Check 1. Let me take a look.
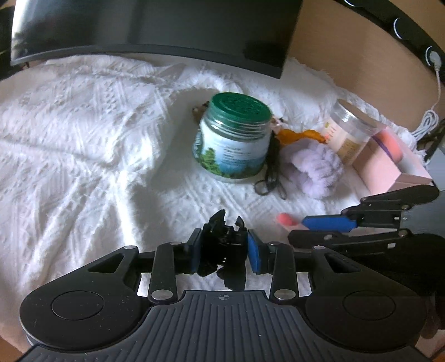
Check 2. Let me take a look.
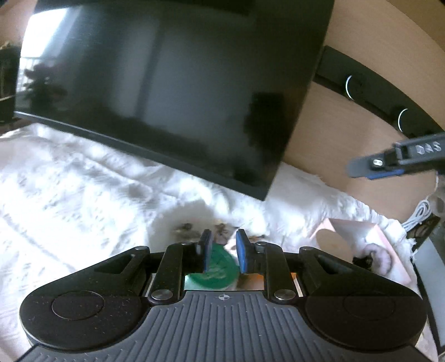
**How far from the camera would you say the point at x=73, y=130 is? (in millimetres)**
around 370 mm

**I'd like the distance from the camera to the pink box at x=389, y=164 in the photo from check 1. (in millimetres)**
around 252 mm

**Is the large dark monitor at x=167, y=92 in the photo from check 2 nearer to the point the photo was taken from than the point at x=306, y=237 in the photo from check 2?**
yep

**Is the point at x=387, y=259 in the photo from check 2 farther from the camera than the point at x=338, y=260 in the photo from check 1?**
yep

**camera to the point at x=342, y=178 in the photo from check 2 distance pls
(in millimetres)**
around 450 mm

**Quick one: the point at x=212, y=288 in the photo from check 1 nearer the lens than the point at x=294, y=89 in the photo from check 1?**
yep

